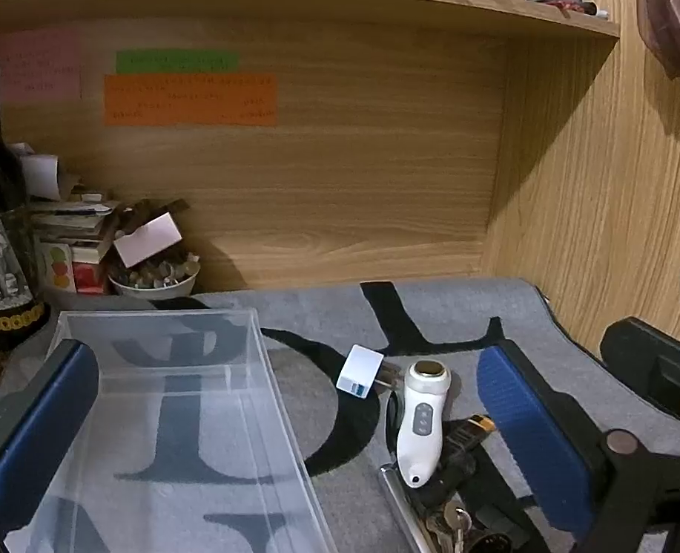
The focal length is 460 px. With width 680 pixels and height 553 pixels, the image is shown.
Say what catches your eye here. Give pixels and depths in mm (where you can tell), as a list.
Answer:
- white plug [357, 372]: 390 mm
- metal bar [411, 520]: 268 mm
- grey mat [437, 329]: 513 mm
- clear bin [183, 446]
- keys [451, 526]: 267 mm

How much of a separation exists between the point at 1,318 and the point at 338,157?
1.408 feet

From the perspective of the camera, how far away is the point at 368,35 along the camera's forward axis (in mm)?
502

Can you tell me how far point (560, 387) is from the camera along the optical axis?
41.6 centimetres

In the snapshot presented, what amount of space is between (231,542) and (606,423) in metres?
0.334

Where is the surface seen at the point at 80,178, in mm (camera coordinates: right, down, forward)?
(-311, -112, 475)

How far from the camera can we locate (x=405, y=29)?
510 millimetres

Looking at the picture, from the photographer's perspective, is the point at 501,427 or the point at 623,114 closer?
the point at 501,427

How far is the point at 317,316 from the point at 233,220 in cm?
16.5

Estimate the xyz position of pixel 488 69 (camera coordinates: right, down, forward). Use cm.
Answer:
(21.2, -27.6, 56.0)

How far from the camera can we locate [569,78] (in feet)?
1.468

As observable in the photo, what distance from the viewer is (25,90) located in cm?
41.3

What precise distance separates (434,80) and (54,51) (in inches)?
18.89

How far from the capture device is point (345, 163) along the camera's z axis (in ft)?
1.862

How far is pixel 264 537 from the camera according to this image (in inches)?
10.11

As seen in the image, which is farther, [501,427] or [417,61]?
[417,61]

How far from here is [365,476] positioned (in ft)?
1.039
